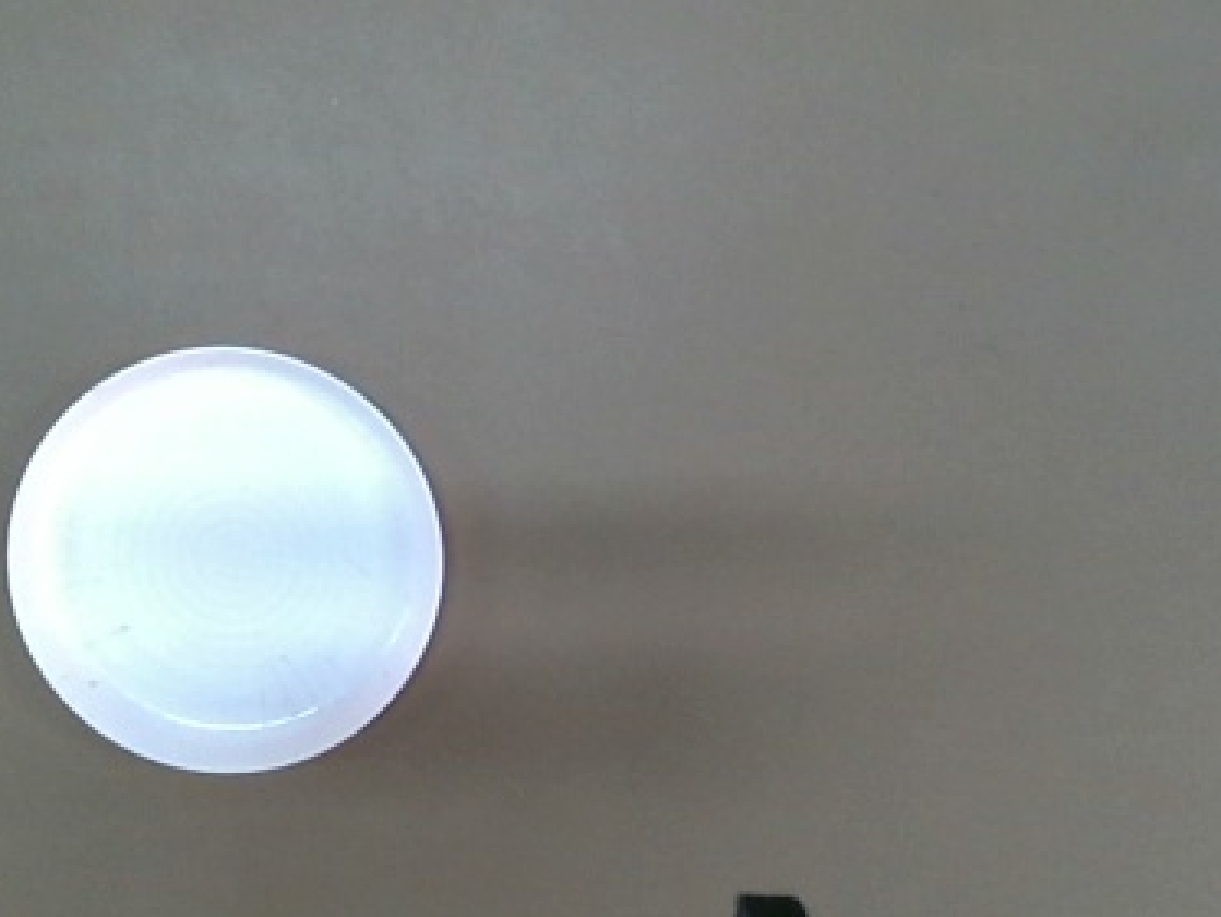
The real width of the empty pale pink plate is roughly 7.3 inches.
